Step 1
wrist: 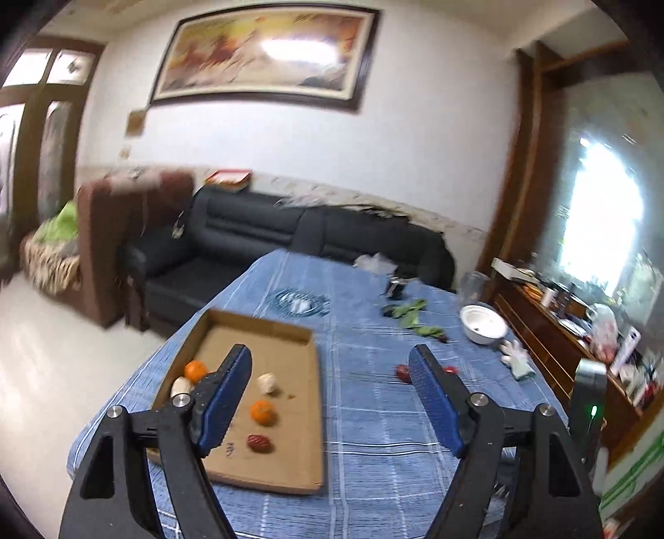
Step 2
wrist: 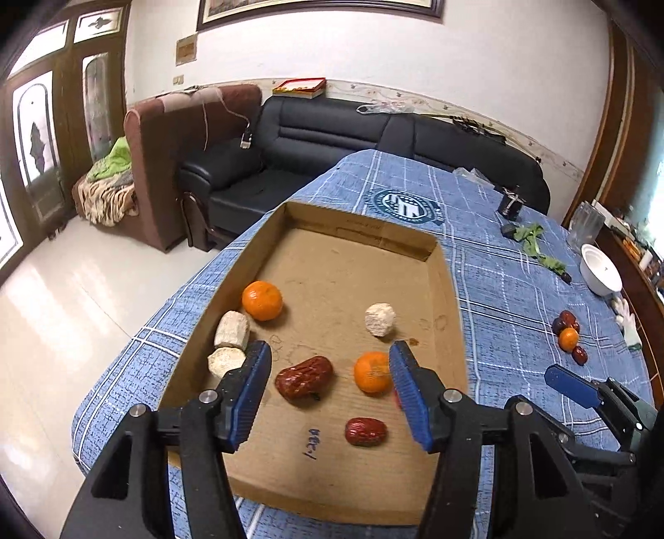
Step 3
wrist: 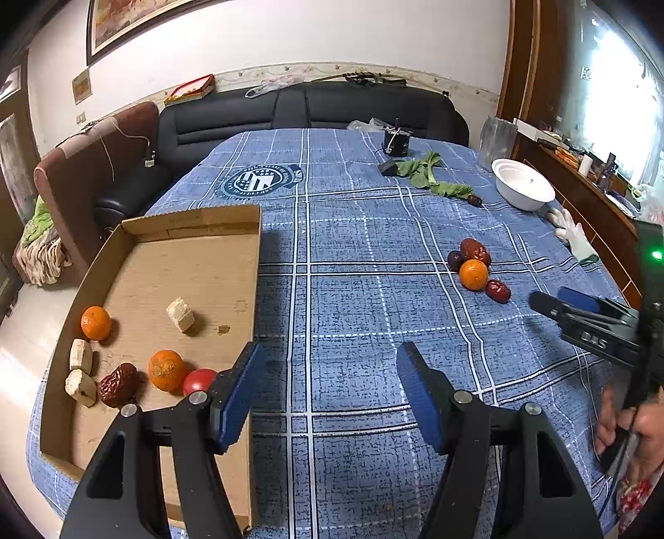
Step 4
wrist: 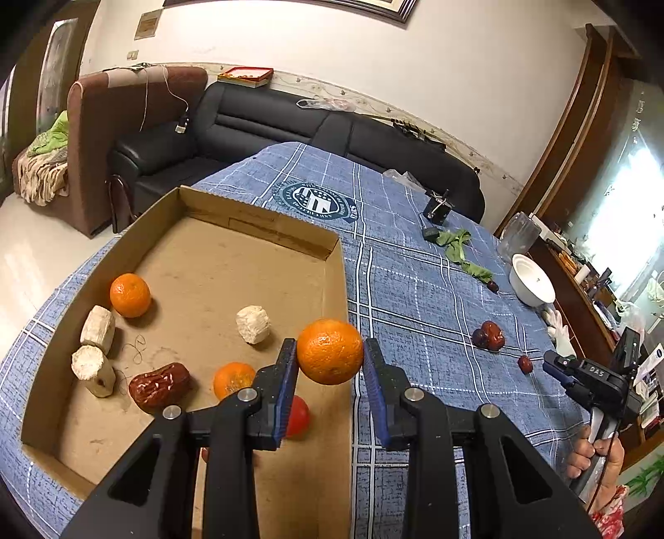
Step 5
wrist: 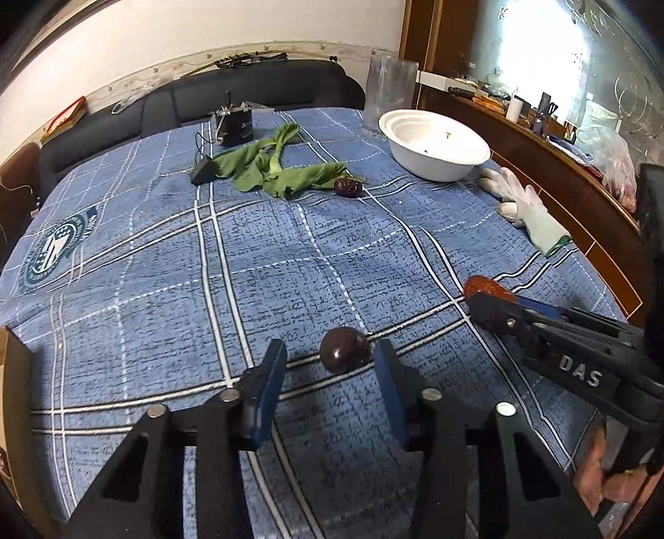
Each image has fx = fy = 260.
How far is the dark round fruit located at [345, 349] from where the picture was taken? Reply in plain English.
Roughly 12 cm from the viewpoint.
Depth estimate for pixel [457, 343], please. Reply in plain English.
The depth is 15 cm.
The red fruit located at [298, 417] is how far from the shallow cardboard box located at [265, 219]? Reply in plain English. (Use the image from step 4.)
Somewhere around 21 cm.
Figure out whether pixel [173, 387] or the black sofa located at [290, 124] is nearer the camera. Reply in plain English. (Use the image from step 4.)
Pixel [173, 387] is nearer the lens.
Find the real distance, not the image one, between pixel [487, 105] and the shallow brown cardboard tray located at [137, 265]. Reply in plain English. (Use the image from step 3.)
My estimate is 186 cm.
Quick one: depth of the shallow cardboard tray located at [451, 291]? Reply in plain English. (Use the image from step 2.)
Close to 24 cm.
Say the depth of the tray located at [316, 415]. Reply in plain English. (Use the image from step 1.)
Estimated at 30 cm.
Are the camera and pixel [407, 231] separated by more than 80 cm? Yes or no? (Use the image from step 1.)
yes
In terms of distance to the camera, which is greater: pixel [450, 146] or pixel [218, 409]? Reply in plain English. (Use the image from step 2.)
The more distant is pixel [450, 146].
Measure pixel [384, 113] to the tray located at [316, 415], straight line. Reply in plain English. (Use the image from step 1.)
My estimate is 180 cm.
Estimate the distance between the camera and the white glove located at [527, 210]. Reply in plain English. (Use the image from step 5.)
Roughly 23 cm from the viewpoint.
